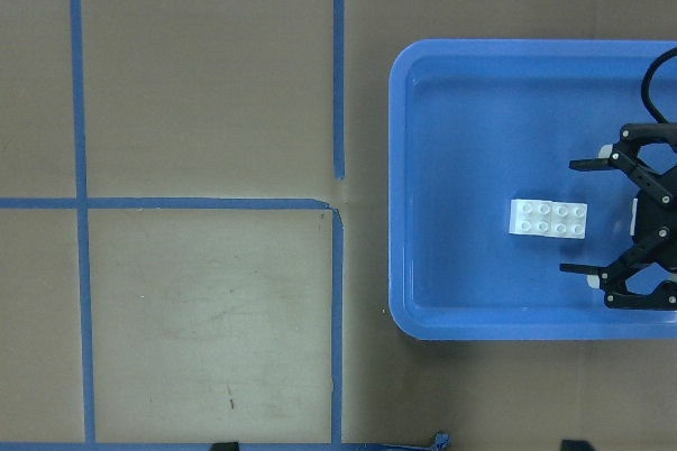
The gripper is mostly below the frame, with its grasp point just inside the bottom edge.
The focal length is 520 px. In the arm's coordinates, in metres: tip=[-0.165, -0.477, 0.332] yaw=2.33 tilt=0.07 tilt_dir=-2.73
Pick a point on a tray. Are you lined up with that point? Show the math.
Tray: at (492, 114)
Spot straight below the gripper: (369, 303)
Error right in the picture ≈ 0.118 m
Error up in the picture ≈ 0.176 m
Picture right, in the arm's axes = (cos(yaw), sin(yaw)) = (cos(2.33), sin(2.33)) = (-0.688, 0.725)
Picture up, in the arm's axes = (-sin(yaw), cos(yaw)) = (-0.725, -0.688)
Move = error right * picture right + error up * picture up = 0.118 * (-0.688, 0.725) + 0.176 * (-0.725, -0.688) = (-0.209, -0.036) m
New position = tip + move = (-0.165, -0.477) + (-0.209, -0.036) = (-0.374, -0.513) m
Length of the move = sqrt((-0.209)^2 + (-0.036)^2) = 0.212 m
Lined up (within 0.02 m)? 0.212 >= 0.02, so no
